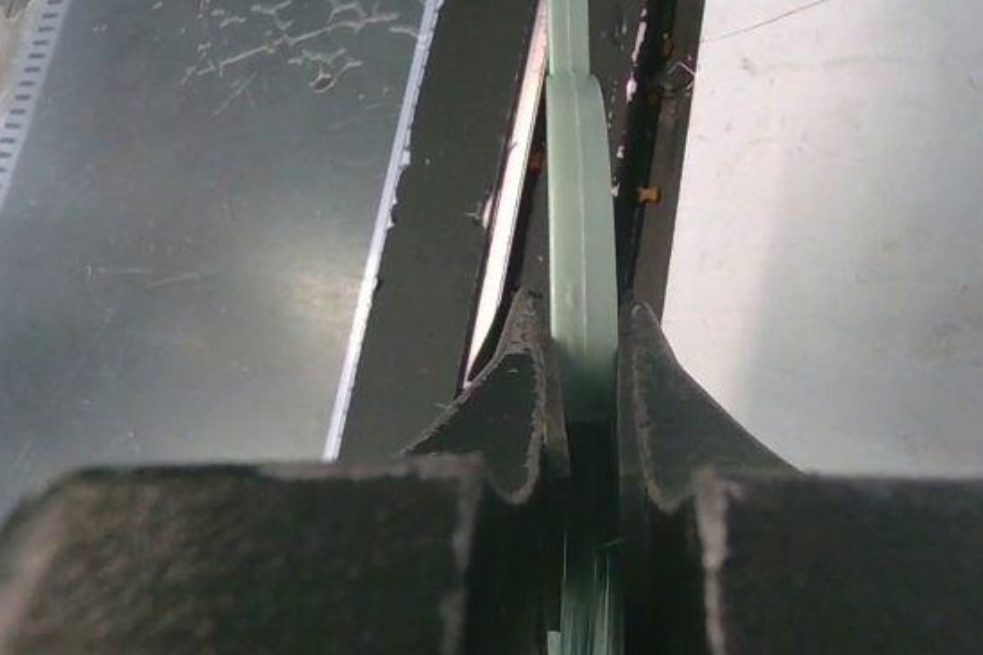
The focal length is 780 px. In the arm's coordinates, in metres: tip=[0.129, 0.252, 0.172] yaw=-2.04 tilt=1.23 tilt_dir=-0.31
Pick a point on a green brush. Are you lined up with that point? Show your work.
Green brush: at (579, 190)
Where the gripper would land if lowered vertically: (765, 391)
Offset right in the image ~ 0.013 m (as if seen from straight overhead; perspective puts the point's pixel left of the landing spot)
Offset up in the image ~ 0.011 m
Image right, in the arm's axes = (cos(yaw), sin(yaw)) = (cos(-2.04), sin(-2.04)) = (-0.452, -0.892)
Image up, in the arm's axes = (-sin(yaw), cos(yaw)) = (0.892, -0.452)
Move = offset right * image right + offset up * image up = 0.013 * (-0.452, -0.892) + 0.011 * (0.892, -0.452) = (0.004, -0.017) m
Target = tip + move = (0.129, 0.252) + (0.004, -0.017) = (0.133, 0.235) m
Length of the move = sqrt(0.004**2 + (-0.017)**2) = 0.017 m
Lined up (within 0.02 m)? 0.017 < 0.02, so yes
